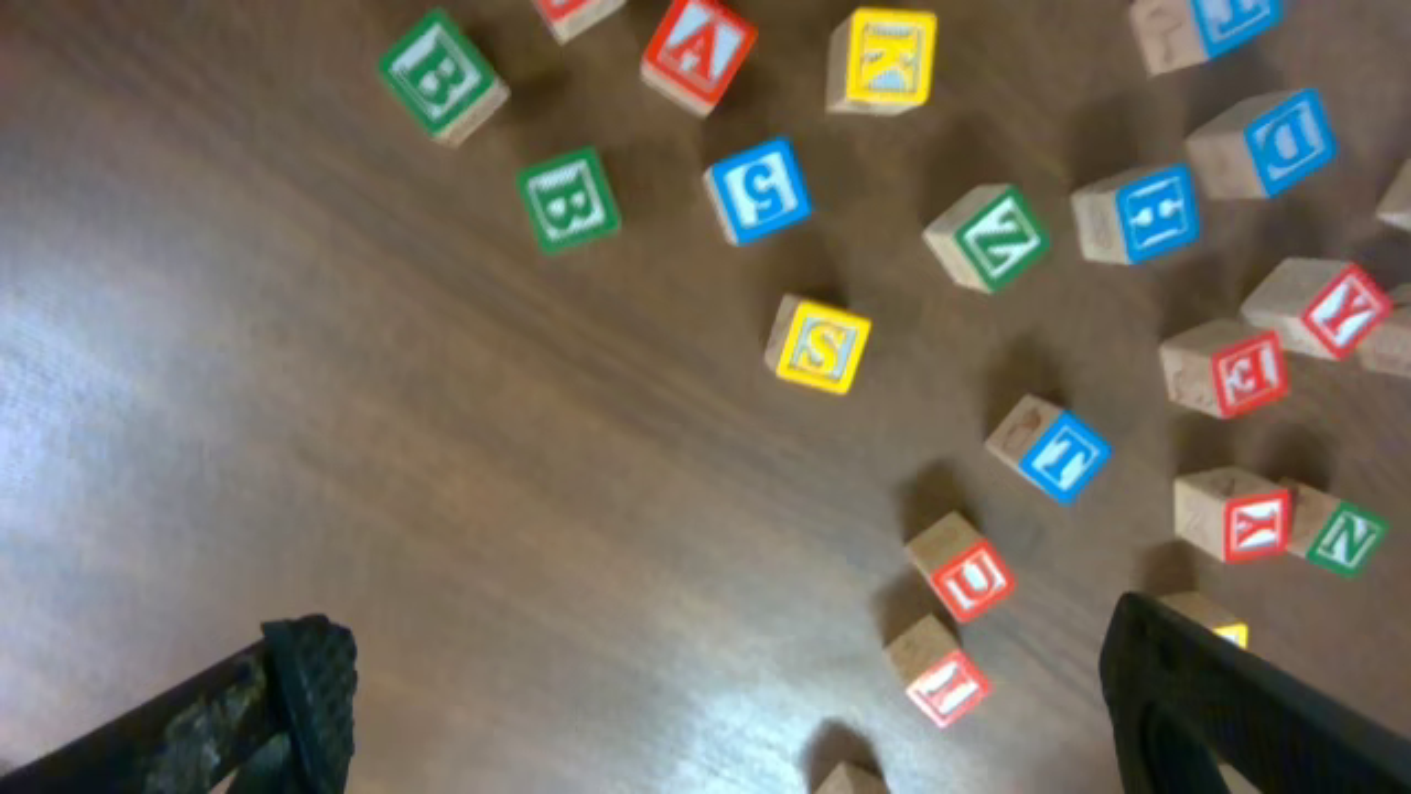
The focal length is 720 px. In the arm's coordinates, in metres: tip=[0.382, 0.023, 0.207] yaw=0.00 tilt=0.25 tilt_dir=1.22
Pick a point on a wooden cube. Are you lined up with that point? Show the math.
Wooden cube: pixel (1231, 506)
Going straight down, the gripper lands at: (660, 364)
Offset right in the picture ≈ 0.248 m
Offset up in the picture ≈ -0.057 m
Picture right, in the arm's axes = (cos(yaw), sin(yaw)) = (cos(0.00), sin(0.00)) = (1.000, 0.000)
Picture up, in the arm's axes = (-sin(yaw), cos(yaw)) = (0.000, 1.000)
Move = offset right × picture right + offset up × picture up = 0.248 × (1.000, 0.000) + (-0.057) × (0.000, 1.000) = (0.248, -0.057) m
New position = tip + move = (0.382, 0.023) + (0.248, -0.057) = (0.630, -0.034) m
Distance to move = √(0.248² + (-0.057)²) = 0.254 m
Lined up (within 0.02 m)? 0.254 ≥ 0.02, so no
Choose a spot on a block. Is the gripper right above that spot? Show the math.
Block: pixel (437, 76)
Going straight down, the gripper lands at: (660, 364)
Offset right in the picture ≈ -0.077 m
Offset up in the picture ≈ 0.106 m
Picture right, in the arm's axes = (cos(yaw), sin(yaw)) = (cos(0.00), sin(0.00)) = (1.000, 0.000)
Picture up, in the arm's axes = (-sin(yaw), cos(yaw)) = (0.000, 1.000)
Move = offset right × picture right + offset up × picture up = -0.077 × (1.000, 0.000) + 0.106 × (0.000, 1.000) = (-0.077, 0.106) m
New position = tip + move = (0.382, 0.023) + (-0.077, 0.106) = (0.305, 0.129) m
Distance to move = √((-0.077)² + 0.106²) = 0.131 m
Lined up (within 0.02 m)? 0.131 ≥ 0.02, so no
